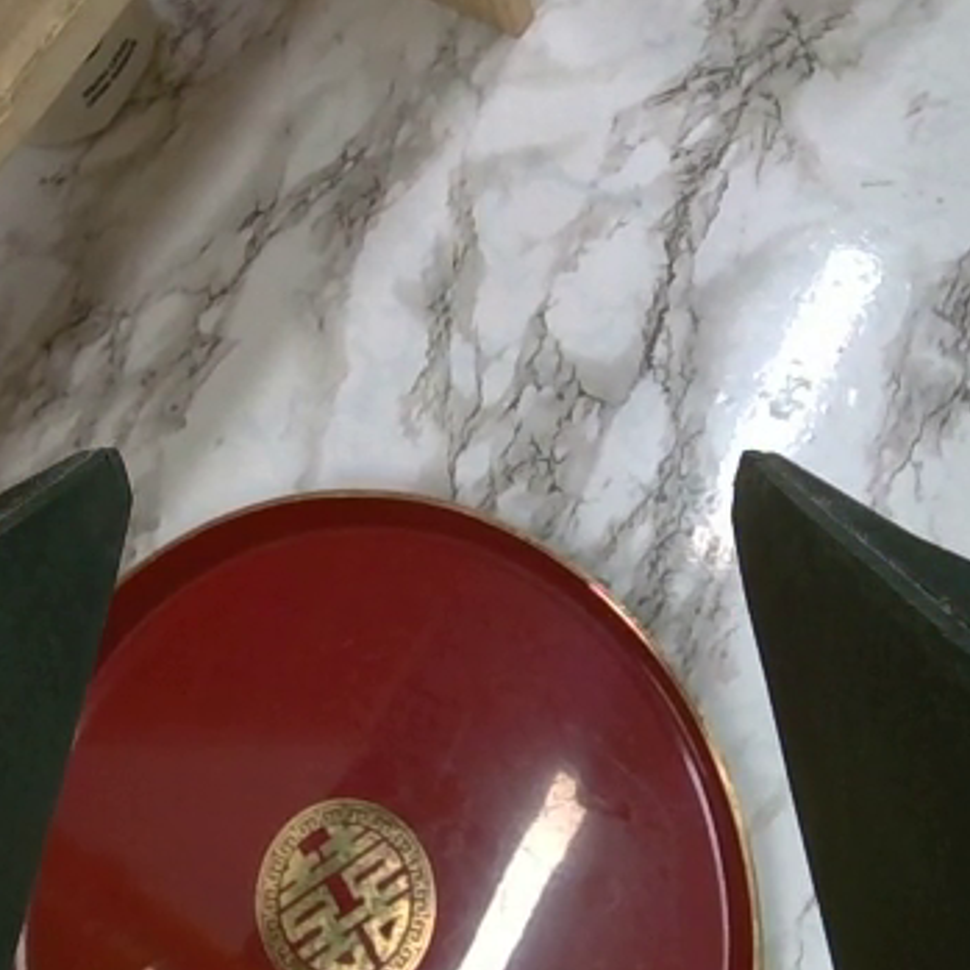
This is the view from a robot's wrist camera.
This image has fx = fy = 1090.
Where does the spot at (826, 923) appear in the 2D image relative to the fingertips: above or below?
Below
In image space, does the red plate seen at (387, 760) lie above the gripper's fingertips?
No
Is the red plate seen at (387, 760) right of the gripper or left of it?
Left
